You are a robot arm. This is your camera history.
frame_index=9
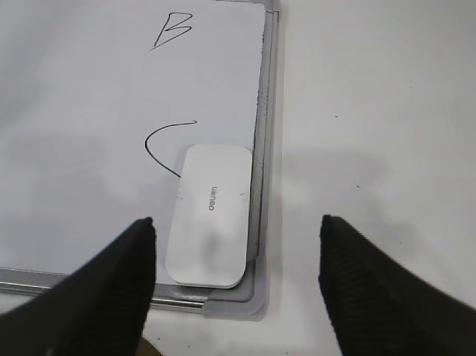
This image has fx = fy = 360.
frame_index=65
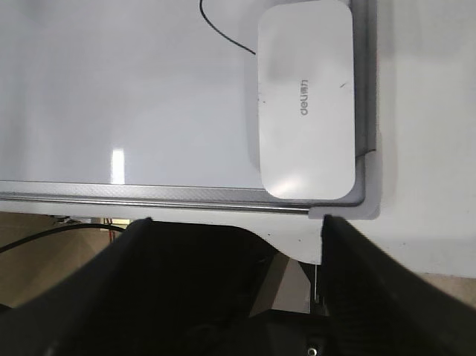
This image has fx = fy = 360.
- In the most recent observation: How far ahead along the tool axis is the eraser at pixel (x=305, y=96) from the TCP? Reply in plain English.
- Ignoring sideways offset, the eraser at pixel (x=305, y=96) is ahead of the fingertips along the gripper's axis by 5.2 inches.
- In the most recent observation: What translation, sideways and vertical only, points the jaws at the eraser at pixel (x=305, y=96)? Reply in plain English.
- Lining the jaws up with the eraser at pixel (x=305, y=96) requires a translation of 1.9 inches to the right and 0.6 inches up.
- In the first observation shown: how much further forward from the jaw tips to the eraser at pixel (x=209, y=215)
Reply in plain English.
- Measured along the approach axis, the fingertips are short of the eraser at pixel (x=209, y=215) by 5.9 inches.
